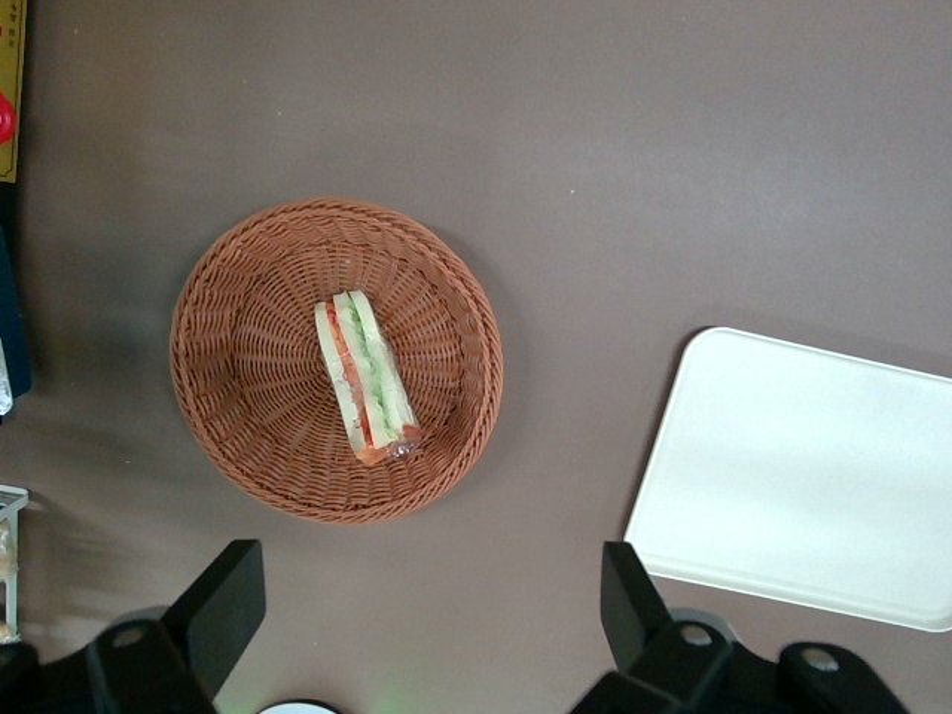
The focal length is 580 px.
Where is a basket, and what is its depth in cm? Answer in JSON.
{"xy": [238, 372], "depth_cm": 55.3}
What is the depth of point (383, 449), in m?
0.444
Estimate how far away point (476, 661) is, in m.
0.639
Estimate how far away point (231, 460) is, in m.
0.531
